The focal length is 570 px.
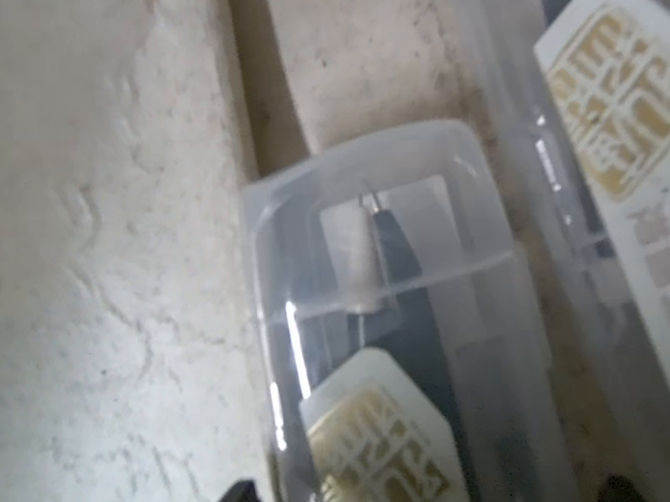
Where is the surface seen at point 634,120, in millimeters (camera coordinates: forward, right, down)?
(84, 49, -20)

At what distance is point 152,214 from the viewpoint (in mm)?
128

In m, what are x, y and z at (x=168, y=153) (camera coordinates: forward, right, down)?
(0.126, -0.033, -0.020)

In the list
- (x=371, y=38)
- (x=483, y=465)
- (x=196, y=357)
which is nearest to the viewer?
(x=483, y=465)

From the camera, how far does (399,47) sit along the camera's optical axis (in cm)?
10.8

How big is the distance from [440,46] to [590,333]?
0.186 feet

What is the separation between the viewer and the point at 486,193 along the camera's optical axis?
0.09 m

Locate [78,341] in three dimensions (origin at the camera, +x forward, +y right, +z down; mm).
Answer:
(138, -54, 18)

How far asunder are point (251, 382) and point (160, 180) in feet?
0.14

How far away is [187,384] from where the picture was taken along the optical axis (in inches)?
5.16

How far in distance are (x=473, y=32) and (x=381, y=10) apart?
0.02 meters

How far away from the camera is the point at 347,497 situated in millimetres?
92

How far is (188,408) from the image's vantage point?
13.2 cm

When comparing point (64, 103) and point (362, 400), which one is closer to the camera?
point (362, 400)

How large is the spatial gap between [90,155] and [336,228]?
6.5 centimetres

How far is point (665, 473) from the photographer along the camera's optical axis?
0.301 feet

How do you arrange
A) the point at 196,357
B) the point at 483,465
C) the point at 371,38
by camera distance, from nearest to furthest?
the point at 483,465 < the point at 371,38 < the point at 196,357

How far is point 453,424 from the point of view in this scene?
3.47 inches

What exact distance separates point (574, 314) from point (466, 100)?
0.04 meters

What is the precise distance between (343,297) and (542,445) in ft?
0.13

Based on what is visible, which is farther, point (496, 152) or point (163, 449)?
point (163, 449)

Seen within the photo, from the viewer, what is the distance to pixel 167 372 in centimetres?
13.2

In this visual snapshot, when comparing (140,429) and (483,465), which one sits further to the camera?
(140,429)
